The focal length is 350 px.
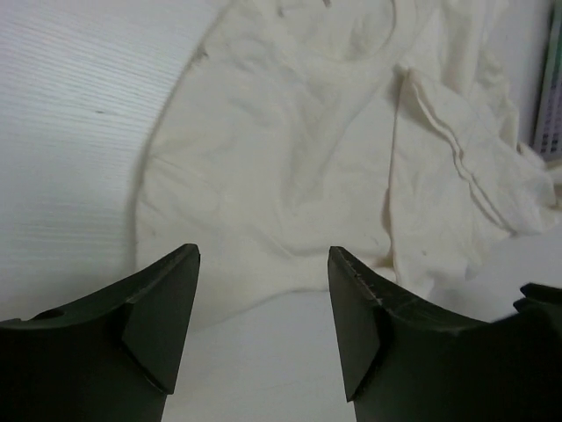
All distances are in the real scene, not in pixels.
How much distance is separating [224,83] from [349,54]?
132 mm

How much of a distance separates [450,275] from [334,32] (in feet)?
1.041

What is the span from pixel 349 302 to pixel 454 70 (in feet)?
1.319

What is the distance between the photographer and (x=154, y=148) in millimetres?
230

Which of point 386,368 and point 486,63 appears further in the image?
point 486,63

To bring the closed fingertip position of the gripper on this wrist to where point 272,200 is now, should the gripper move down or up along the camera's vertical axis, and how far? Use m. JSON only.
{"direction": "up", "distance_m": 0.028}

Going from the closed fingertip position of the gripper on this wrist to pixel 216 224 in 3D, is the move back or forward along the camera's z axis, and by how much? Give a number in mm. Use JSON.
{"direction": "forward", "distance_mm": 109}

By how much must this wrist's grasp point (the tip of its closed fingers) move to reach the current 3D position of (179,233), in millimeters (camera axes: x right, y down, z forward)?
(-62, -3, 94)

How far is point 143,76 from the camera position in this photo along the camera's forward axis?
0.223 metres

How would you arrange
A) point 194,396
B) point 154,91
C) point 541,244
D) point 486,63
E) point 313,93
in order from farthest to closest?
1. point 541,244
2. point 486,63
3. point 313,93
4. point 194,396
5. point 154,91

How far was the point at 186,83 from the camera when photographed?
0.238m

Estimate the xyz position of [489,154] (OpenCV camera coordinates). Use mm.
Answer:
(288, -80, 457)

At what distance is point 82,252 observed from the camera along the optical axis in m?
0.213

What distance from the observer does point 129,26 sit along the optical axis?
0.216 metres

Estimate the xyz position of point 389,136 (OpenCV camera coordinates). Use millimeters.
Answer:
(117, -79, 351)

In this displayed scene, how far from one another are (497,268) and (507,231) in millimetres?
56

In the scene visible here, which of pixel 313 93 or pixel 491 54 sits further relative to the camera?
pixel 491 54

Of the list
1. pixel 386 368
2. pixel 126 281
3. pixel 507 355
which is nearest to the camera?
pixel 507 355

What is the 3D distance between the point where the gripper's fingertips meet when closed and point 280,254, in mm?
142

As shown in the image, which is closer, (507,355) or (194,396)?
(507,355)

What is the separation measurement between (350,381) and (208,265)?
0.172 metres

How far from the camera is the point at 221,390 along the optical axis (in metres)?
0.271

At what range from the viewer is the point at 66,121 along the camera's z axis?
20.2cm

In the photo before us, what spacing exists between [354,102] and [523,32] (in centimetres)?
35.2

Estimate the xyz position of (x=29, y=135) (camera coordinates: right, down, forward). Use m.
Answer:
(-0.139, -0.045, 0.194)

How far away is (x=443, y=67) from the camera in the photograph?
389mm

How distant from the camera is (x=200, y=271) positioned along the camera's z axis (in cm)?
25.5
